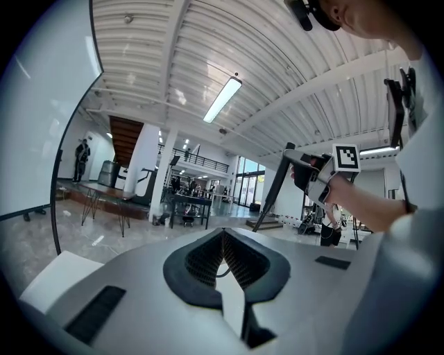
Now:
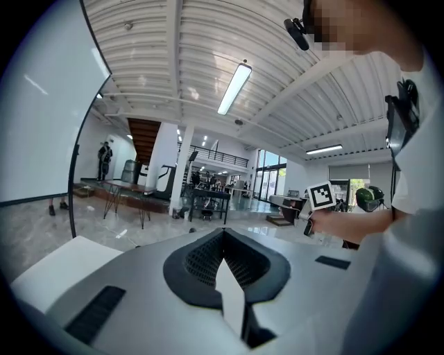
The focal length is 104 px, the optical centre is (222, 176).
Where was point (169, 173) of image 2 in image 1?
[149, 177]
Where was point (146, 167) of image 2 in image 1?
[125, 169]
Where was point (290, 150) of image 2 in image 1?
[269, 159]
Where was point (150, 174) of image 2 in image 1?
[130, 177]
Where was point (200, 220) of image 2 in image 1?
[181, 227]
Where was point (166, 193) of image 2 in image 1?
[145, 198]
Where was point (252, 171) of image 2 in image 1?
[232, 177]
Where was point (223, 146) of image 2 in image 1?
[205, 151]
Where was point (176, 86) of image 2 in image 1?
[165, 89]
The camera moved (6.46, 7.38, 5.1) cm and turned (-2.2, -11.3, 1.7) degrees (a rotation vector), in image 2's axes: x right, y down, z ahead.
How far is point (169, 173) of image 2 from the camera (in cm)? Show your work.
Match in image 1: (149, 177)
Lens distortion: too large to triangulate
Depth ≈ 305.7 cm
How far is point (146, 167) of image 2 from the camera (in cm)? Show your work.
Match in image 1: (125, 169)
Lens distortion: too large to triangulate
Depth ≈ 323.8 cm
